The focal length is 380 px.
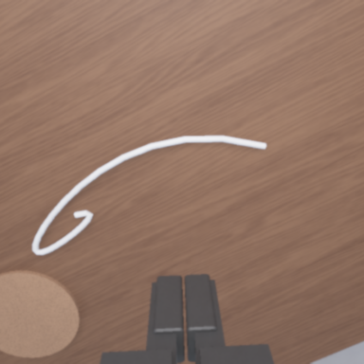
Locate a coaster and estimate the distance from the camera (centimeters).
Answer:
(26,314), 35.0 centimeters

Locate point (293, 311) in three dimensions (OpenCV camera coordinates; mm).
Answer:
(108, 125, 361)

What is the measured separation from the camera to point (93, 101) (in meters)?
0.288

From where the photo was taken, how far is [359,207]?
1.063 feet

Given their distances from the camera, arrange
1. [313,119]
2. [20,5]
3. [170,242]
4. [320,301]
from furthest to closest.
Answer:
[320,301] > [170,242] > [313,119] > [20,5]

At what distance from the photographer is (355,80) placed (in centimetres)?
28.6

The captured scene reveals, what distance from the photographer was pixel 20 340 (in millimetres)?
361

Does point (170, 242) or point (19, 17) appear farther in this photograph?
point (170, 242)

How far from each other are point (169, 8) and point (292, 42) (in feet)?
0.306

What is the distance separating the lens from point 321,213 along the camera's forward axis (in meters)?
0.325

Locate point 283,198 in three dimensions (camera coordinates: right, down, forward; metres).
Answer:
(0.086, 0.014, 0.319)

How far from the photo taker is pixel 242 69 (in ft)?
0.925

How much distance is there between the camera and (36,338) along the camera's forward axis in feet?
1.182

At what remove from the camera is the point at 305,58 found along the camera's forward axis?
28.0 cm

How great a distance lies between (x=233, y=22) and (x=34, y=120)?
16.7 centimetres

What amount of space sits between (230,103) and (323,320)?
233 millimetres

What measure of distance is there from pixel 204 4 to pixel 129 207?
0.169 m
